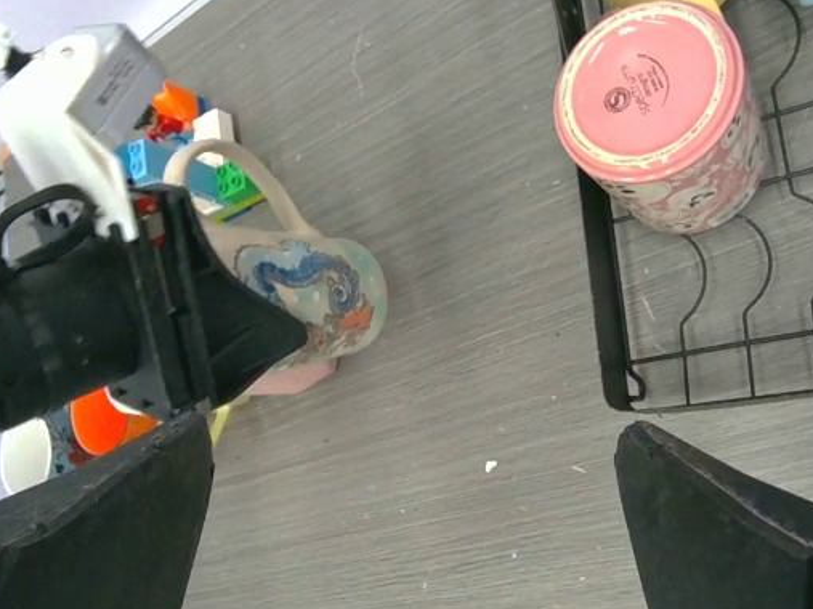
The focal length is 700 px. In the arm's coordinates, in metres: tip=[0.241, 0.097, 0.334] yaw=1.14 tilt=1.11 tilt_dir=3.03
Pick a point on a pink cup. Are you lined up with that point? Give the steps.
Pink cup: at (653, 108)
Going straight down, the gripper lands at: (704, 444)
Gap right in the image ≈ 0.013 m (measured in the arm's xy plane; from this camera angle, the point appears left of the landing spot)
Gap up in the image ≈ 0.150 m
Image right, in the arm's axes = (cos(yaw), sin(yaw)) = (cos(1.14), sin(1.14)) = (0.418, 0.909)
Image up, in the arm's axes = (-sin(yaw), cos(yaw)) = (-0.909, 0.418)
Move = gap right × image right + gap up × image up = 0.013 × (0.418, 0.909) + 0.150 × (-0.909, 0.418) = (-0.131, 0.075) m
Goal = tip + move = (0.241, 0.097) + (-0.131, 0.075) = (0.110, 0.172) m
Length of the move = √((-0.131)² + 0.075²) = 0.151 m
Lined up (within 0.02 m)? 0.151 ≥ 0.02, so no
